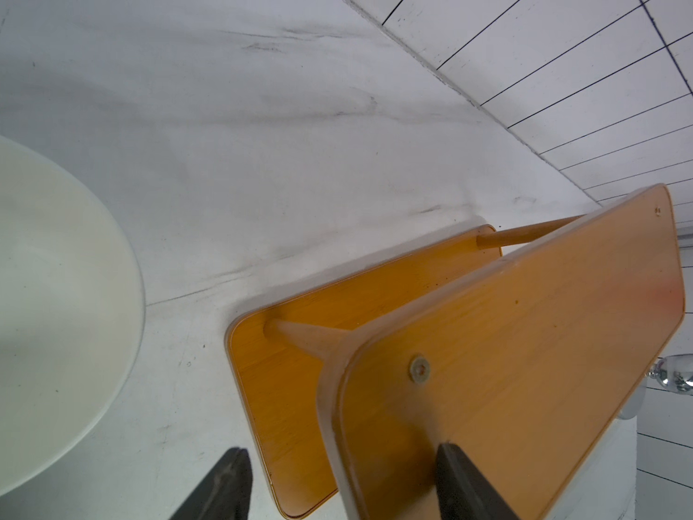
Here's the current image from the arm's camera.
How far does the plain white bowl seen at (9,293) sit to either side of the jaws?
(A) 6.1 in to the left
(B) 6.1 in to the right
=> A
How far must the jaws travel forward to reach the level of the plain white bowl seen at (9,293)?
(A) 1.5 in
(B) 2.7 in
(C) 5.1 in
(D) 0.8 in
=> B
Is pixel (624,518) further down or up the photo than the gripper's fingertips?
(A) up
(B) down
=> B
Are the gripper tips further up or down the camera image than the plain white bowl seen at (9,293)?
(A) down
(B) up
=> A
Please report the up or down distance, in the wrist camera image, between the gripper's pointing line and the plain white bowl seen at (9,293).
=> 0.6 in up.
